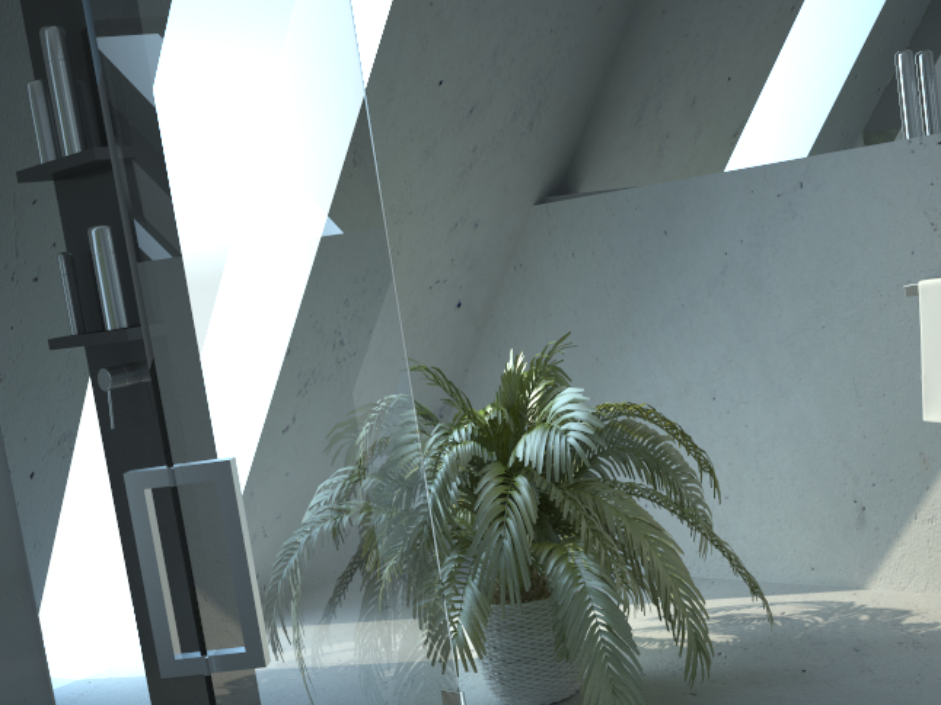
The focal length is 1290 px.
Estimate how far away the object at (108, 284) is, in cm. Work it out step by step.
Opposite edges: (98, 225), (117, 329)
Actual span ≈ 17.9 cm
Span in pixels = √((117 − 98)² + (329 − 225)²) = 106 px
Distance from the camera = focal length × actual span / span in pixels = 1290 × 17.9 / 106 = 217.8 cm
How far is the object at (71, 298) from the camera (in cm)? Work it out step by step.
Opposite edges: (64, 251), (78, 334)
Actual span ≈ 14.8 cm
Span in pixels = √((78 − 64)² + (334 − 251)²) = 84 px
Distance from the camera = focal length × actual span / span in pixels = 1290 × 14.8 / 84 = 227.3 cm
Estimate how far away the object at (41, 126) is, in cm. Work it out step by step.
Opposite edges: (34, 79), (51, 161)
Actual span ≈ 14.4 cm
Span in pixels = √((51 − 34)² + (161 − 79)²) = 84 px
Distance from the camera = focal length × actual span / span in pixels = 1290 × 14.4 / 84 = 221.1 cm
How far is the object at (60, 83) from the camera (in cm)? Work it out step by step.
Opposite edges: (48, 25), (74, 154)
Actual span ≈ 22.0 cm
Span in pixels = √((74 − 48)² + (154 − 25)²) = 132 px
Distance from the camera = focal length × actual span / span in pixels = 1290 × 22.0 / 132 = 215.0 cm
